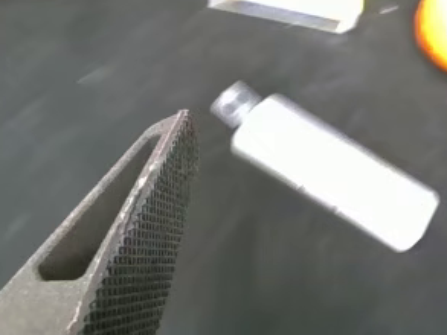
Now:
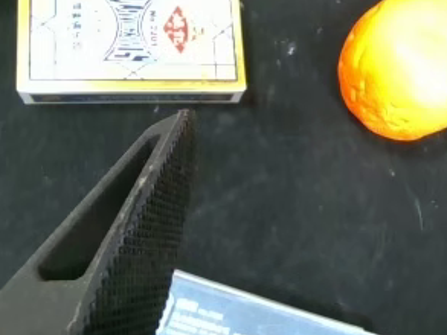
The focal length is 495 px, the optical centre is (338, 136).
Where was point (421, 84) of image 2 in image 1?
out of view
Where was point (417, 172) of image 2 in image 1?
out of view
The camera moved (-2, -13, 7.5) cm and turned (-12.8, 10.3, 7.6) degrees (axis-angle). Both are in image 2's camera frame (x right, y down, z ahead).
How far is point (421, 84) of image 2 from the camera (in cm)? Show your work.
In image 1: out of view, so can't triangulate
Depth ~ 21.9 cm
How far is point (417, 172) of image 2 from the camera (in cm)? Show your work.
In image 1: out of view, so can't triangulate
Depth ~ 27.5 cm
